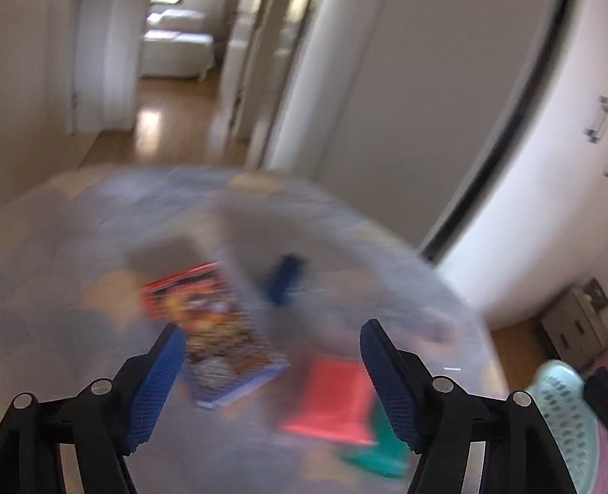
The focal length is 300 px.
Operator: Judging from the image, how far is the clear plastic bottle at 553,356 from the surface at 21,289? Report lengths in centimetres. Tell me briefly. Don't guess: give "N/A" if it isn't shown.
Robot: N/A
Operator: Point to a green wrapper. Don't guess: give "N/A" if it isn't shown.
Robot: 374,456
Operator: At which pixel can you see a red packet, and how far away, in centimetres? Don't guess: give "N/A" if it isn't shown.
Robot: 329,407, 16.5 cm
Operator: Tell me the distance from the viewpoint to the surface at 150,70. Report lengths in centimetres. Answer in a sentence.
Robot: Measured from the camera, the surface at 150,70 is 265.5 cm away.
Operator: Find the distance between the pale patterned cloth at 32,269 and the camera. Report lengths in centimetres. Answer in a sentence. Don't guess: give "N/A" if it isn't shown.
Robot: Relative to the camera, the pale patterned cloth at 32,269 sits at a depth of 16.5 cm.
